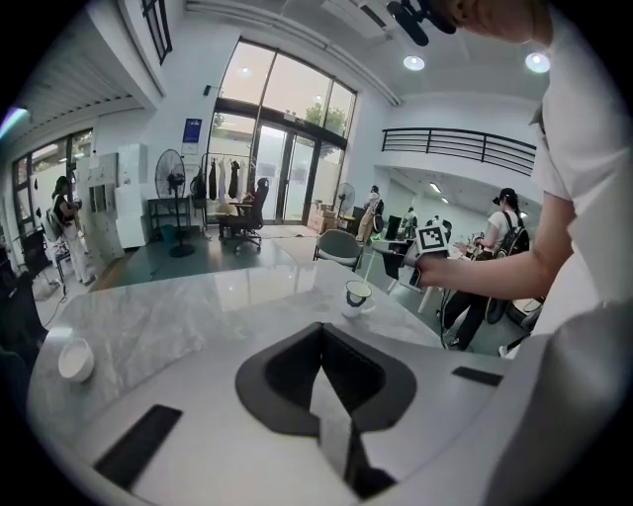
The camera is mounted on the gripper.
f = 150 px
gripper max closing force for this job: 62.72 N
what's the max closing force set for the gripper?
the max closing force is set to 62.72 N.
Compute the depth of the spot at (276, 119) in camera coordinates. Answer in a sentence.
I'd estimate 2.61 m.
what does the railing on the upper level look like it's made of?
dark metal
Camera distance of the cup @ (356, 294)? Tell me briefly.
Looks like 0.39 m.
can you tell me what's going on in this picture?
a fisheye view over a pale marble-look table with small white cups on it, in a bright high-ceilinged room with tall glass doors, chairs, fans and several people around.
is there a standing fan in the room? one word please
yes
